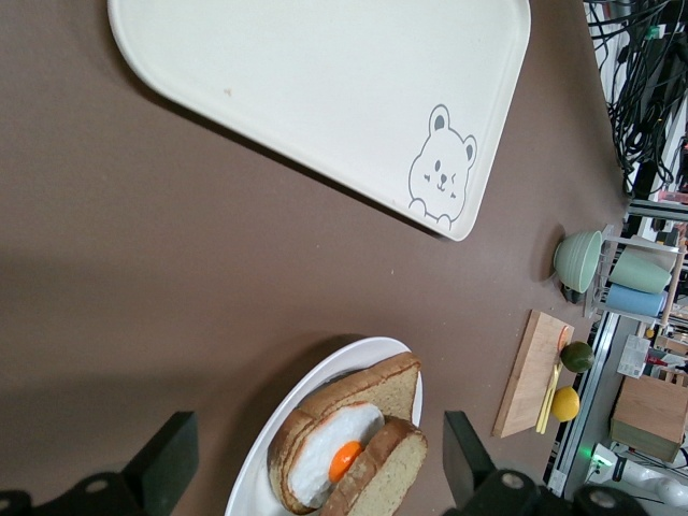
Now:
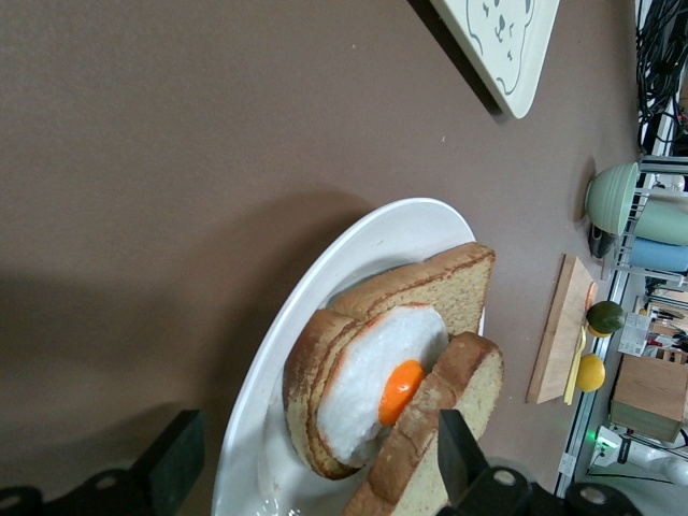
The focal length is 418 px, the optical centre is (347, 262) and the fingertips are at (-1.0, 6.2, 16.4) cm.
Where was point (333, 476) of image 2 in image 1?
[299, 513]
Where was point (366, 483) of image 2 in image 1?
out of view
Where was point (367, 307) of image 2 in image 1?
[321, 410]
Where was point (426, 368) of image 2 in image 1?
[363, 445]
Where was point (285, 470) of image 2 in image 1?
[268, 507]
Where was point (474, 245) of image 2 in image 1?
[406, 355]
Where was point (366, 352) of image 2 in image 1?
[319, 439]
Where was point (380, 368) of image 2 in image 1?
[329, 448]
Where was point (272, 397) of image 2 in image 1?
[261, 464]
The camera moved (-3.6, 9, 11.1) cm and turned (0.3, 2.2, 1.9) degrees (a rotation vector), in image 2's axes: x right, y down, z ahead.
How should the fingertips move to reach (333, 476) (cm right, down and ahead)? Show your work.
Same point in image 1: (299, 513)
Lens distortion: small
Without the rotation = (299, 513) rotated by (-0.3, -2.2, -1.9) degrees = (291, 519)
Disparity in y = 519 - 476 = 43 px
Pixels from centre = 519 - 262 = 257 px
Depth = (focal length × move down - pixels from centre × move ahead) / disparity = (418 × 9 - 257 × 11.1) / 43 = (3762 - 2852.7) / 43 = 909.3 / 43 = 21.1 cm
Right of the camera = (x - centre x) × depth / focal length = (333 - 347) × 21.1 / 418 = -0.7 cm
Down from the camera = (y - centre y) × depth / focal length = (476 - 262) × 21.1 / 418 = 10.8 cm
From the fingertips = (right, down, depth) - fingertips = (-0.7, 10.8, 21.1) - (-1.0, 6.2, 16.4) = (0.3, 4.6, 4.7) cm
Is that point where the fingertips would close? no
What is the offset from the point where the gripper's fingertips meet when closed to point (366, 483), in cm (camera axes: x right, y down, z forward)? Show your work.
Same point in image 1: out of view, so can't triangulate
Estimated depth ≈ 19.2 cm
Right of the camera = (x - centre x) × depth / focal length = (366 - 347) × 19.2 / 418 = 0.9 cm
Down from the camera = (y - centre y) × depth / focal length = (483 - 262) × 19.2 / 418 = 10.2 cm
From the fingertips = (right, down, depth) - fingertips = (0.9, 10.2, 19.2) - (-1.0, 6.2, 16.4) = (1.9, 4.0, 2.8) cm
Is that point where the fingertips would close? no
